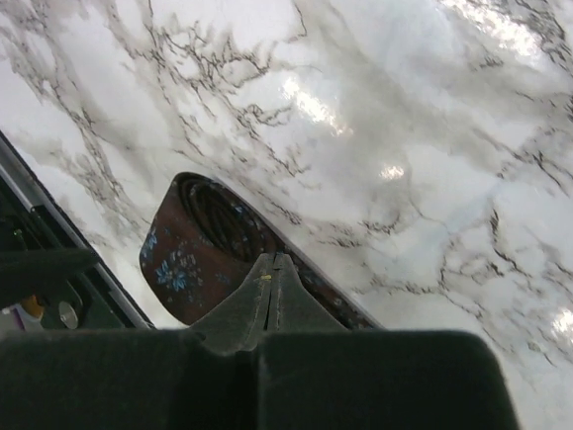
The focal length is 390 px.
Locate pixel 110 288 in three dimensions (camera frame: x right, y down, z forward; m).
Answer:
(-0.155, 0.064, 0.343)

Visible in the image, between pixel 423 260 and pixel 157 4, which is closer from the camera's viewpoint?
pixel 423 260

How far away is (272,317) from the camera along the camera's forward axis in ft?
0.283

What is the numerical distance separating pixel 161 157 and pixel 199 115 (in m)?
0.046

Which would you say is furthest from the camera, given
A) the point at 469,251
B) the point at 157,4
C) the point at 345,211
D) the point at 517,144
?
the point at 157,4

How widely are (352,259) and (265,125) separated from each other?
85 mm

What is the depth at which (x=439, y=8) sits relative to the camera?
0.151 m

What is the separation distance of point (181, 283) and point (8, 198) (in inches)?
11.56

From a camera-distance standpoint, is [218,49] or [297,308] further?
[218,49]

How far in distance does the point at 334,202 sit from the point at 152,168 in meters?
0.137

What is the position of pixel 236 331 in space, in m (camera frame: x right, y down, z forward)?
(-0.010, 0.023, 0.077)

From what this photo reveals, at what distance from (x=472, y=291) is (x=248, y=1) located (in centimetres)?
17.7

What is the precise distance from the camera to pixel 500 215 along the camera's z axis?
159mm

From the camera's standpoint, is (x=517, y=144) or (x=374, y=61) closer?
(x=517, y=144)

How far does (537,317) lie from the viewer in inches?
6.37

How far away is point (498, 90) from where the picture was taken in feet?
0.486

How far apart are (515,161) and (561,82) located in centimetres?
3.2

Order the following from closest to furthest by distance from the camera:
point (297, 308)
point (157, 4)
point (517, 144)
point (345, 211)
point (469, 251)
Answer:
point (297, 308), point (517, 144), point (469, 251), point (345, 211), point (157, 4)

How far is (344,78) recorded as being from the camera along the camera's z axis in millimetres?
179

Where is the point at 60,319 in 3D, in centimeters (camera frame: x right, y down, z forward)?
(-22.5, 10.5, 38.8)

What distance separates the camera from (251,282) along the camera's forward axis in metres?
0.112

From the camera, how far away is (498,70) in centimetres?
14.6

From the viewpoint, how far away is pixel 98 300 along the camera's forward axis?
13.99 inches
